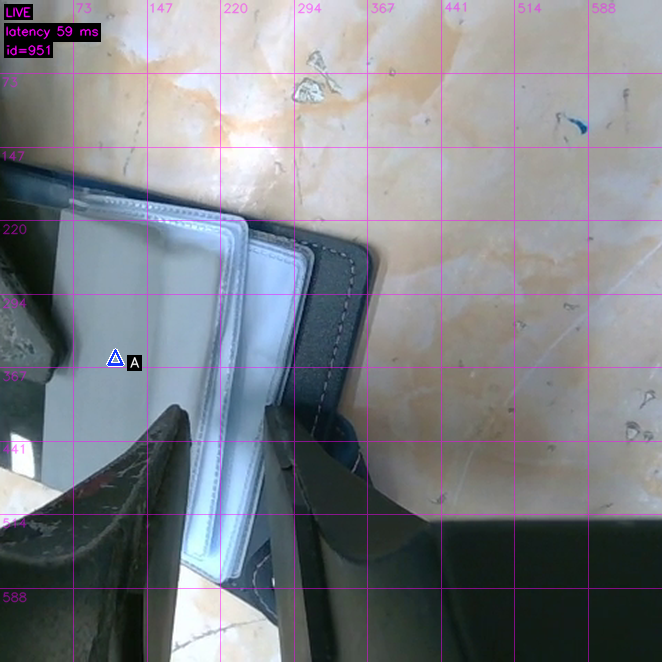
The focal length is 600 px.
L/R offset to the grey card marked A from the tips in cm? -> Left 3.3 centimeters
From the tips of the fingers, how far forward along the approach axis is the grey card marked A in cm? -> 2.4 centimeters
